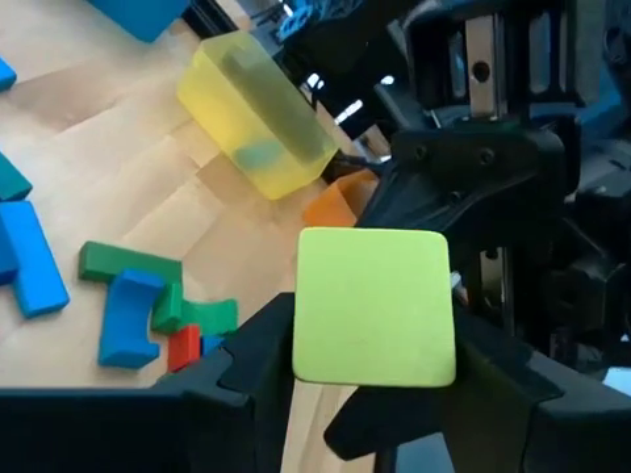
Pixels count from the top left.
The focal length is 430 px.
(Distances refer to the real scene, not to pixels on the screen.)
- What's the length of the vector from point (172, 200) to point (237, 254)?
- Approx. 8.1 cm.
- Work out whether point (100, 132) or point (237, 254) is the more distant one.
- Point (237, 254).
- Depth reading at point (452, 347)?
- Approx. 8.0 cm.
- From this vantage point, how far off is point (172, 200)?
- Approx. 39.5 cm.
